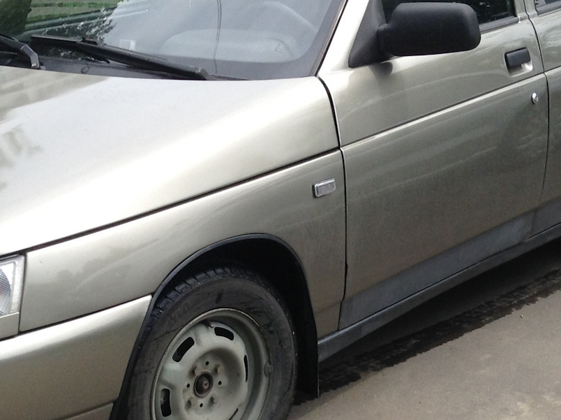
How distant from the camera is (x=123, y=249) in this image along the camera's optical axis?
297 cm

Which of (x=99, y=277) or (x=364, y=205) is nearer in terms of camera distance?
(x=99, y=277)

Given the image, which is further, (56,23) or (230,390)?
(56,23)

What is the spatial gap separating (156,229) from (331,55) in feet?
3.14

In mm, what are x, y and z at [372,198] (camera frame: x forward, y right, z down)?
(3767, 282, -36)

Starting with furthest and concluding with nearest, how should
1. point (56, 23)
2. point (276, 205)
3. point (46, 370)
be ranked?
point (56, 23) > point (276, 205) > point (46, 370)

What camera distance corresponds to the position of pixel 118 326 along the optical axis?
2.95m

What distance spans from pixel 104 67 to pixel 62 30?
1.28ft

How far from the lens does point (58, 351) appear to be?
2.84m

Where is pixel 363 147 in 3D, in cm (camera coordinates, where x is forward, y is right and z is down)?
(373, 25, -19)

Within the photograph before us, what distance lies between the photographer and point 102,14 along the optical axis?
13.2 ft

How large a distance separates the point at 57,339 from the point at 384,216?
1.35 m

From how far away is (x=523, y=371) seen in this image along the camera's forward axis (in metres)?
4.49

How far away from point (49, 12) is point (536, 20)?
5.95ft

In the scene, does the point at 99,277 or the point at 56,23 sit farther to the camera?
the point at 56,23

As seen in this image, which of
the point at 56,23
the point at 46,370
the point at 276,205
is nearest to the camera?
the point at 46,370

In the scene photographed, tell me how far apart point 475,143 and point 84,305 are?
1804mm

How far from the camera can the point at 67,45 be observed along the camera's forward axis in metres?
3.93

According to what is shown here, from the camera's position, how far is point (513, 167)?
14.6 feet

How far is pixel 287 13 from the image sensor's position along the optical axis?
3.82 m

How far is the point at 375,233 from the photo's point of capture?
150 inches

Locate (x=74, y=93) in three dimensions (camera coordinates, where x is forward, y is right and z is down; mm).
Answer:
(3536, -604, -341)

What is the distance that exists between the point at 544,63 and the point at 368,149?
116 cm
